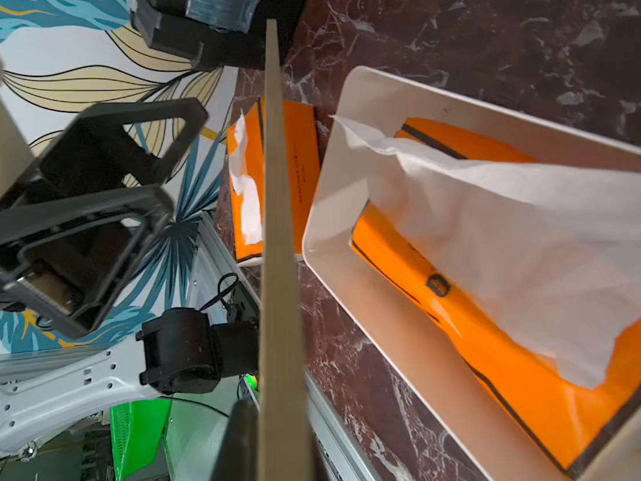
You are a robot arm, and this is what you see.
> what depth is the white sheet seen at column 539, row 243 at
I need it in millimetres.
170
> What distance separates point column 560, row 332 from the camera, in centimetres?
15.7
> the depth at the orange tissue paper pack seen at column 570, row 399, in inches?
6.5
